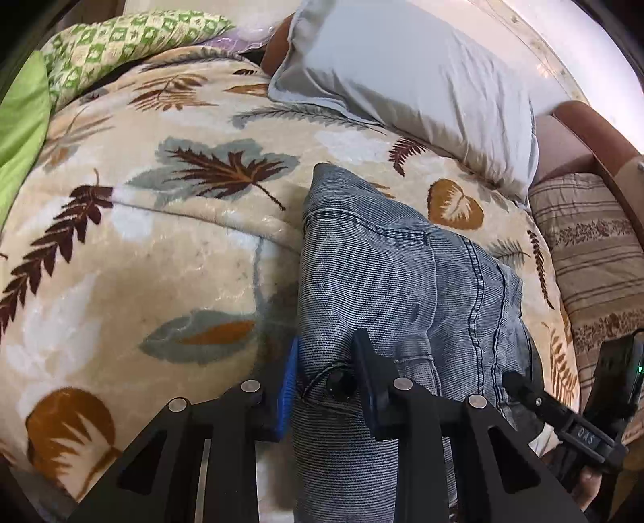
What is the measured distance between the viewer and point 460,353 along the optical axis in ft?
0.453

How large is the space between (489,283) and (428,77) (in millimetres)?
397

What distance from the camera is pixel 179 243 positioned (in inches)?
6.41

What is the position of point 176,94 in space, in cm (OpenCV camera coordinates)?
(-22.3, -27.5, 25.9)

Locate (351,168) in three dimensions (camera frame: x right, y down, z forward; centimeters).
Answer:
(3.3, -13.0, 28.8)

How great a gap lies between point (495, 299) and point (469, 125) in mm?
384

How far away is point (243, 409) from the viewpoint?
6.7 cm

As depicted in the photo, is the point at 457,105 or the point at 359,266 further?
the point at 457,105

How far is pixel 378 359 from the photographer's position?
96mm

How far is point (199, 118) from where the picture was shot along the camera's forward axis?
249mm

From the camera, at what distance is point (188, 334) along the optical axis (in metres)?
0.136

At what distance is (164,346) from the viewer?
0.126m

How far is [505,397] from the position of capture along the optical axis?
140mm

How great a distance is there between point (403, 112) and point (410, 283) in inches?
14.11

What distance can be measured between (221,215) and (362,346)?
144 mm

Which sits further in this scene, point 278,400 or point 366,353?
point 366,353

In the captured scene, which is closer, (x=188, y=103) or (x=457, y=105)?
(x=188, y=103)

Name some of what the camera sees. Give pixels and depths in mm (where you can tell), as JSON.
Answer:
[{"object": "pale grey pillow", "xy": [410, 88], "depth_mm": 326}, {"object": "striped brown cover", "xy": [591, 258]}, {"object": "green patterned cushion", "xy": [121, 44]}]
